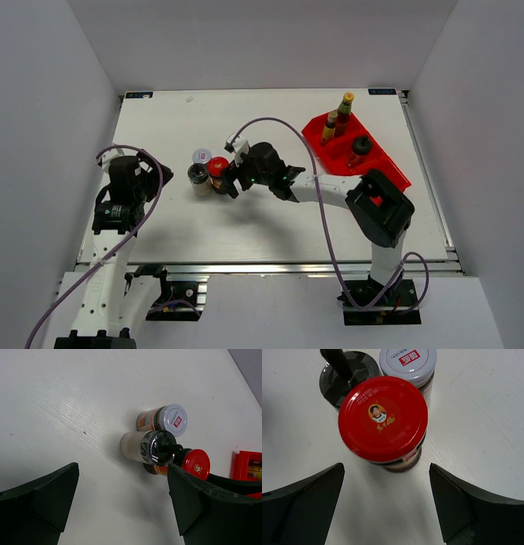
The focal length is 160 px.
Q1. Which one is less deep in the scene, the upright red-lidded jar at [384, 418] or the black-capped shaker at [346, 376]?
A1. The upright red-lidded jar

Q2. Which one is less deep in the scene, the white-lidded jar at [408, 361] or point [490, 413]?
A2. The white-lidded jar at [408, 361]

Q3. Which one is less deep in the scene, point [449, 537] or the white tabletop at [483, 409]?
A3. Point [449, 537]

